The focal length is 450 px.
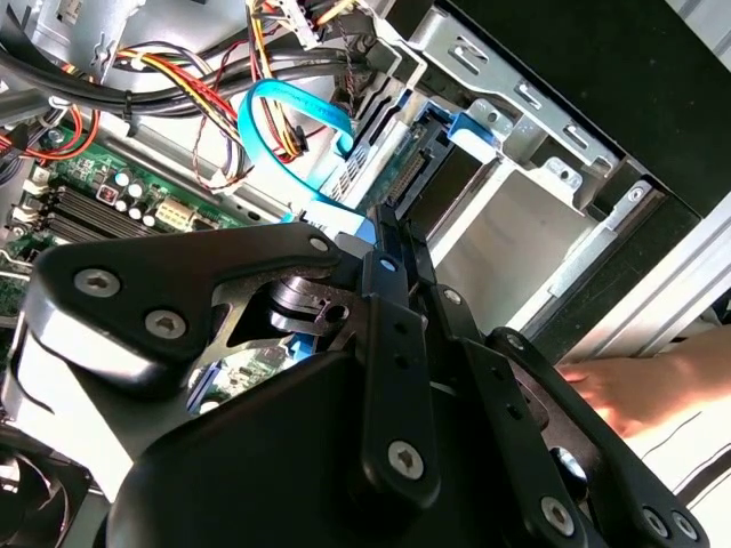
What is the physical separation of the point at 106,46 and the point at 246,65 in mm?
67

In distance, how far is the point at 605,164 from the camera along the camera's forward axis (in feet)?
0.499

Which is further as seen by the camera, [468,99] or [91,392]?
[468,99]

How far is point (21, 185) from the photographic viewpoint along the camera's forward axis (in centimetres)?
28.5

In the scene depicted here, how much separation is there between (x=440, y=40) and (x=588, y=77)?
0.045 m

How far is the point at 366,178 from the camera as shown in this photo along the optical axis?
16.8 cm

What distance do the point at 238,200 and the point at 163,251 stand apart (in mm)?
233

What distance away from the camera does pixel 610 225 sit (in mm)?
163

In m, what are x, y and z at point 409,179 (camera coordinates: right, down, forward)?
(0.016, -0.033, 0.164)

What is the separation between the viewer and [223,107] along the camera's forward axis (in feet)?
0.706

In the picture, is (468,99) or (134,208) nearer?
(468,99)

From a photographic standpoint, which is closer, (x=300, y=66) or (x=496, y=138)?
(x=496, y=138)

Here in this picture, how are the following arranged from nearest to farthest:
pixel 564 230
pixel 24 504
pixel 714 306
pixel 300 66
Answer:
pixel 564 230, pixel 300 66, pixel 24 504, pixel 714 306

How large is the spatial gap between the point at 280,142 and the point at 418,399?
0.194 m

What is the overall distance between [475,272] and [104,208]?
23.5 centimetres

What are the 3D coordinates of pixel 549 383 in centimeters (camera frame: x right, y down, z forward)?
(4.6, 2.7, 11.0)

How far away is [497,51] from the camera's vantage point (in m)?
0.130

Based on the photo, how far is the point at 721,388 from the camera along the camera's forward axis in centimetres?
42.2

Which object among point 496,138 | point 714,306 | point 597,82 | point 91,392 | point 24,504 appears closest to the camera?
point 91,392

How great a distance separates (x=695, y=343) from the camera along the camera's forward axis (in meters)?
0.428

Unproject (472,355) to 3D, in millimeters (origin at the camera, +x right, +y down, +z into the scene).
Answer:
(23, 18, 96)

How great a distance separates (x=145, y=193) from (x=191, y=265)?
0.770 ft

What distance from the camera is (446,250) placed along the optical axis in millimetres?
177
